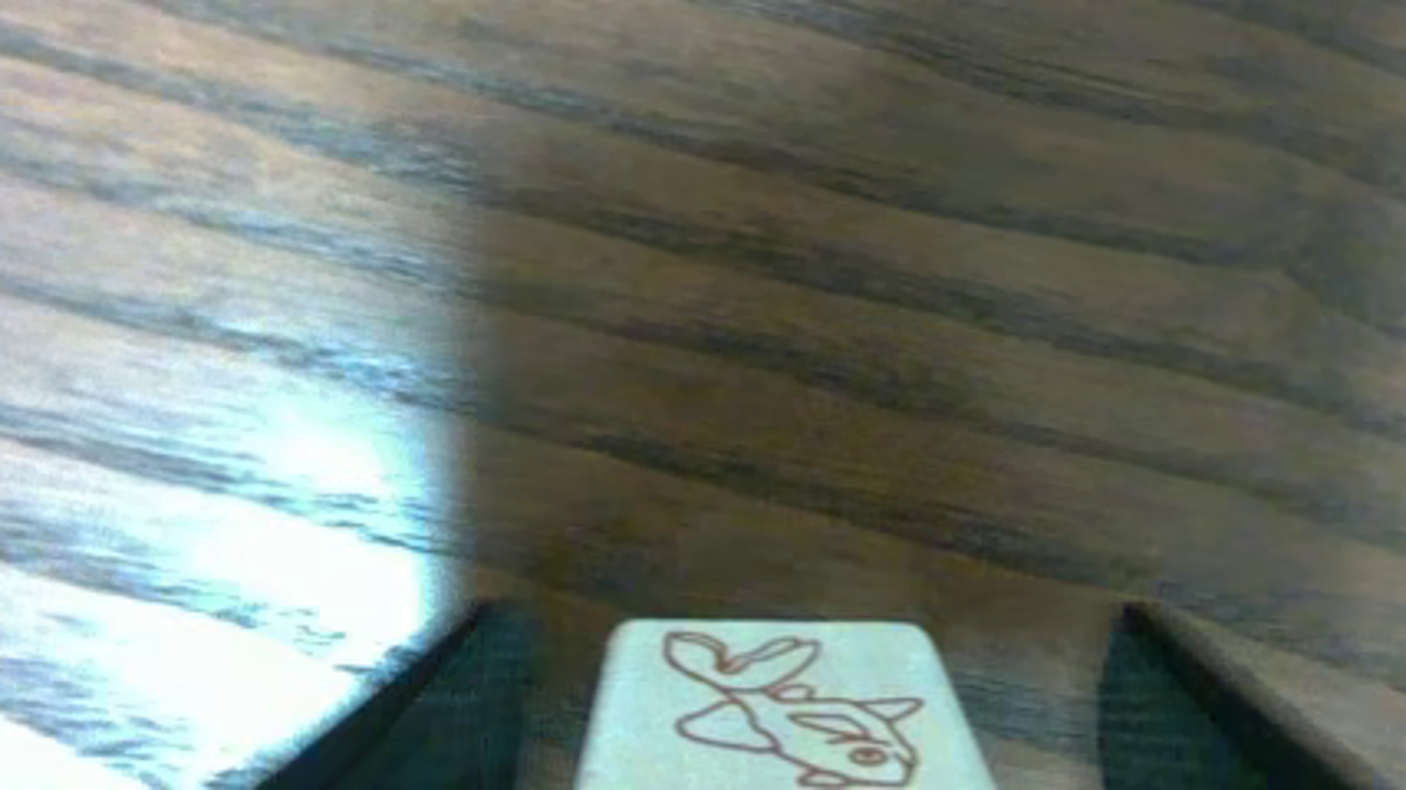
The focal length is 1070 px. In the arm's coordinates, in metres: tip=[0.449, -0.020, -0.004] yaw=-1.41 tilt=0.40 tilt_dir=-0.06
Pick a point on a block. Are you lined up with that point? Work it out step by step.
Block: pixel (782, 755)
Going straight down, the gripper lands at: (791, 657)
Offset right in the image ≈ -0.003 m
Offset up in the image ≈ 0.002 m
Image right, in the arm's axes = (cos(yaw), sin(yaw)) = (cos(-1.41), sin(-1.41)) = (0.160, -0.987)
Image up, in the arm's axes = (-sin(yaw), cos(yaw)) = (0.987, 0.160)
Move = offset right × image right + offset up × image up = -0.003 × (0.160, -0.987) + 0.002 × (0.987, 0.160) = (0.001, 0.003) m
New position = tip + move = (0.449, -0.020) + (0.001, 0.003) = (0.450, -0.017) m
Distance to move = √(0.001² + 0.003²) = 0.003 m
Lined up (within 0.02 m)? 0.003 < 0.02, so yes
